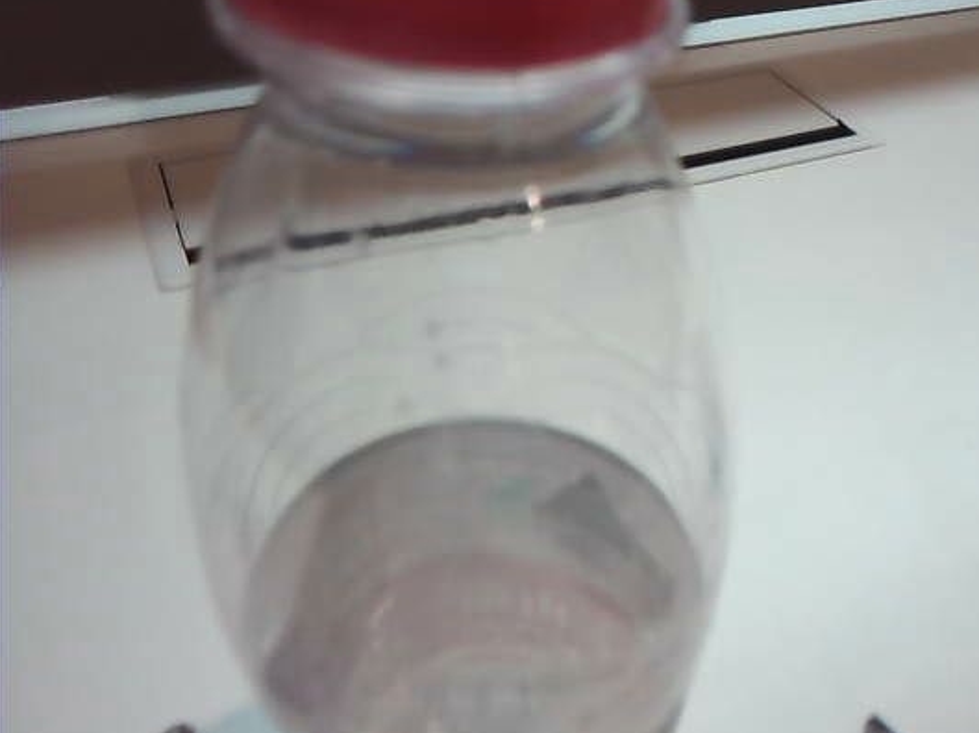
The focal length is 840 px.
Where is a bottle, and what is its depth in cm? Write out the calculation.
Location: (461, 495)
Opposite edges: (182, 420), (722, 420)
Size in the image = 722 - 182 = 540 px
Physical size ~ 20.4 cm
Distance = focal length * physical size / size in the image = 840 * 20.4 / 540 = 31.7 cm
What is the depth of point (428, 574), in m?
0.273
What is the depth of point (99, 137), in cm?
44.6
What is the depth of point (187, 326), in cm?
34.8
